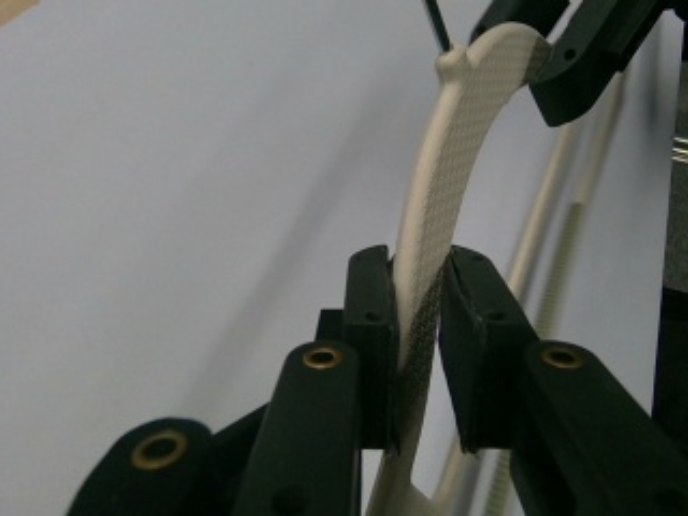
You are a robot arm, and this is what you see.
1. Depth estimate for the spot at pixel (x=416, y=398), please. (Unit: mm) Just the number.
99
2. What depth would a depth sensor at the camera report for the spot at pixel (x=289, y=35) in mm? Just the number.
348
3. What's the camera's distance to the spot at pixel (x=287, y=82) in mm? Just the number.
317
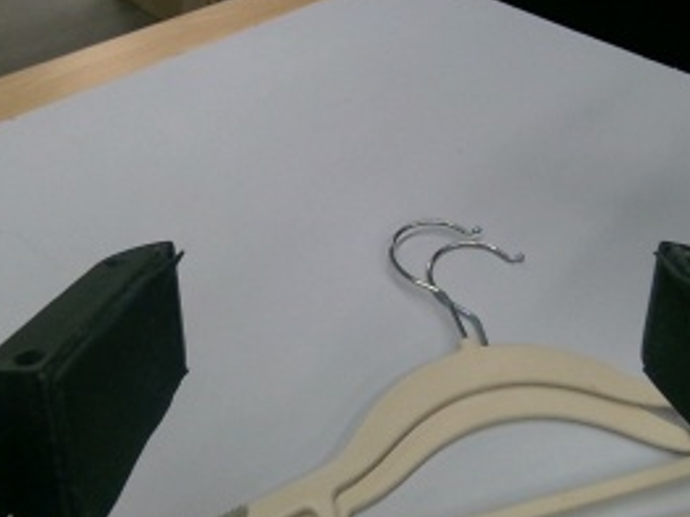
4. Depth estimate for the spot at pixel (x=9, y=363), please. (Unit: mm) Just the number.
64
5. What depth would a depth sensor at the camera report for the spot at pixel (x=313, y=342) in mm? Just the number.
255
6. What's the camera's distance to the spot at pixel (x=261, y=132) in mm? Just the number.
361
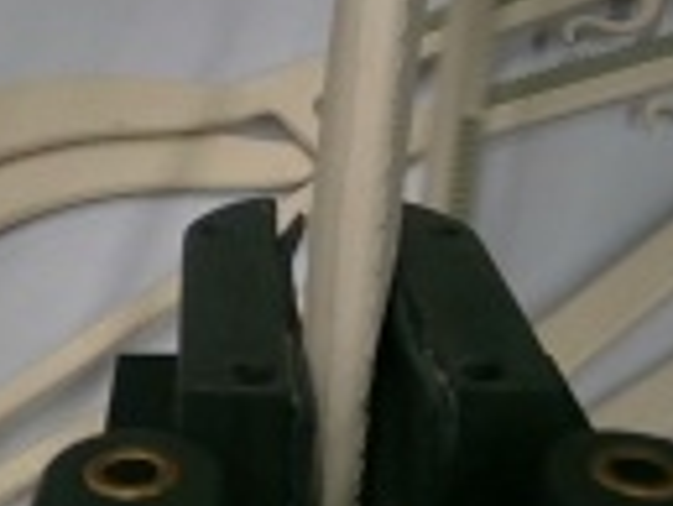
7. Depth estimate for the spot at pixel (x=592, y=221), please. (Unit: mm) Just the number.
248
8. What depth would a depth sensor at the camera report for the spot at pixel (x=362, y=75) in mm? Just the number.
89
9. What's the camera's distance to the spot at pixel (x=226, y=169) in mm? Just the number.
242
